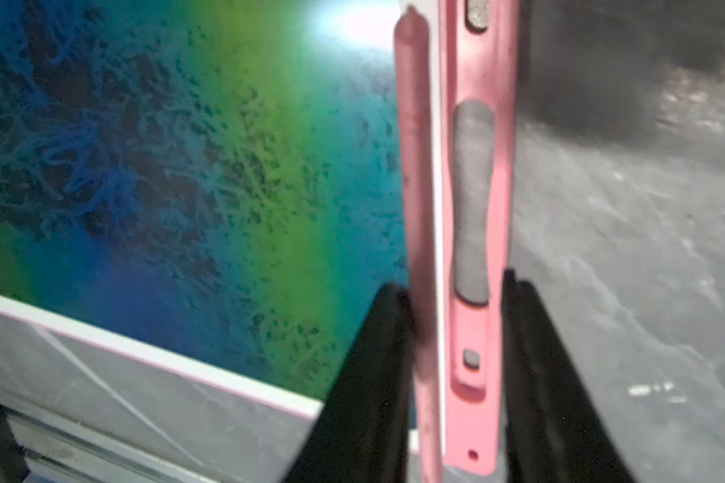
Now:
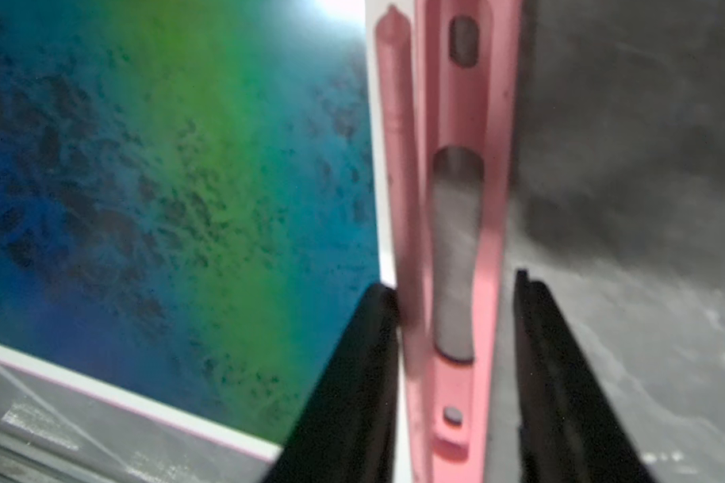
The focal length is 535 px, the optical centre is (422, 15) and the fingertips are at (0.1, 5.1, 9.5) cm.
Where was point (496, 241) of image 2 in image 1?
[505, 187]
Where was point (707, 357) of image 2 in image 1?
[687, 284]
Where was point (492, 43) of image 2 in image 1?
[498, 12]
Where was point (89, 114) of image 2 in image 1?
[167, 88]
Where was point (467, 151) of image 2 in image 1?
[480, 105]
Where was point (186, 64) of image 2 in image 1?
[252, 40]
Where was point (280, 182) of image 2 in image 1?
[326, 139]
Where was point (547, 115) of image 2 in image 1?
[544, 70]
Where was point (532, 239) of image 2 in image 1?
[535, 178]
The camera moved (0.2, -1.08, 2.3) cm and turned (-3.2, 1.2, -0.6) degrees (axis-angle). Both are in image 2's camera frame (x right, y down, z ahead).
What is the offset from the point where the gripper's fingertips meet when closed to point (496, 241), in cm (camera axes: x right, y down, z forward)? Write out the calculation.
Same point in image 1: (505, 187)
Lens distortion: small
Corrected for the turn = (505, 187) rotated by (3.2, -1.2, 0.6) degrees = (491, 155)
Disparity in y = 155 - 241 = -86 px
Pixels from centre = 155 - 15 = 140 px
Depth = (focal length * move down - pixels from centre * move ahead) / disparity = (535 * (-1.08) - 140 * 2.3) / (-86) = (-577.8 - 322) / (-86) = -899.8 / (-86) = 10.5 cm
Right of the camera: about 1.5 cm
Down from the camera: about 4.1 cm
From the fingertips = (right, down, depth) - fingertips = (1.5, 4.1, 10.5) - (0.1, 5.1, 9.5) = (1.4, -1.0, 1.0) cm
Would the fingertips close on that exact spot? maybe
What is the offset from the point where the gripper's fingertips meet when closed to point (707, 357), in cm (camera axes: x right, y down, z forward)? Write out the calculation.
Same point in image 1: (687, 284)
Lens distortion: small
Corrected for the turn = (687, 284) rotated by (3.2, -1.2, 0.6) degrees = (664, 248)
Disparity in y = 248 - 357 = -109 px
Pixels from centre = 248 - 15 = 233 px
Depth = (focal length * move down - pixels from centre * move ahead) / disparity = (535 * (-1.08) - 233 * 2.3) / (-109) = (-577.8 - 535.9) / (-109) = -1113.7 / (-109) = 10.2 cm
Right of the camera: about 5.4 cm
Down from the camera: about 6.1 cm
From the fingertips = (right, down, depth) - fingertips = (5.4, 6.1, 10.2) - (0.1, 5.1, 9.5) = (5.3, 1.0, 0.7) cm
Would the fingertips close on that exact spot? no
